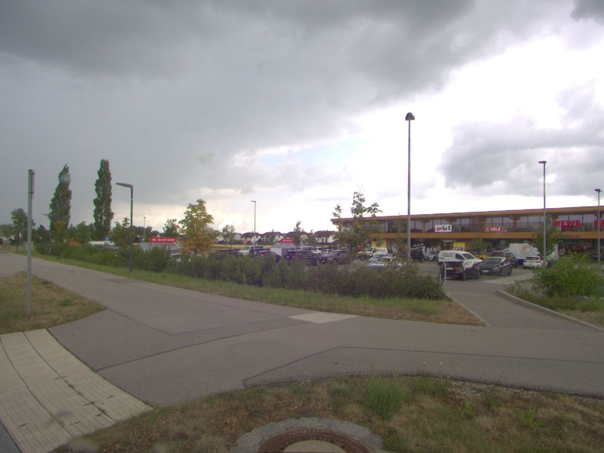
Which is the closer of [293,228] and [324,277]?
[324,277]

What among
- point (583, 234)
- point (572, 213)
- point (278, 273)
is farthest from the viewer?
point (572, 213)

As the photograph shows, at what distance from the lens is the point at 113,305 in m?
7.95

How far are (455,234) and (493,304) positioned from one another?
193ft

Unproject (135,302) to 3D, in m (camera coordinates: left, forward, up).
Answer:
(3.80, 8.33, -1.68)

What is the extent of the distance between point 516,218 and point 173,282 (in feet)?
223

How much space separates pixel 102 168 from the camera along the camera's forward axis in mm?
72760

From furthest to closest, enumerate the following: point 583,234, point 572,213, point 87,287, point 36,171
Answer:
point 572,213
point 583,234
point 87,287
point 36,171

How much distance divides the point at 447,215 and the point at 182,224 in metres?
60.5

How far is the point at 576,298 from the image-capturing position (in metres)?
10.2

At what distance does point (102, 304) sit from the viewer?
7.94 meters

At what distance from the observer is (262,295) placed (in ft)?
32.0

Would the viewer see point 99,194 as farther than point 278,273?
Yes

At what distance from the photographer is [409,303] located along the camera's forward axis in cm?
885

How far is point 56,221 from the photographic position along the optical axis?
67.4 meters

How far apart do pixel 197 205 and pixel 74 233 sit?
2950cm

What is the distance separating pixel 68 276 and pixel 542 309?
16.5 metres

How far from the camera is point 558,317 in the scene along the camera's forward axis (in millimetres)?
7879

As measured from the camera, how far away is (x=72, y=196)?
68909 millimetres

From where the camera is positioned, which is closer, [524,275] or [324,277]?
[324,277]

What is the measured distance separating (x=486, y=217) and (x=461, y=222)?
4759mm

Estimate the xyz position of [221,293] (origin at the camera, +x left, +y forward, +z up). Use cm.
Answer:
(228, 1042, -183)

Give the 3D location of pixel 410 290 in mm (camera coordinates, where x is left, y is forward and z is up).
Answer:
(-3016, 10314, -1710)
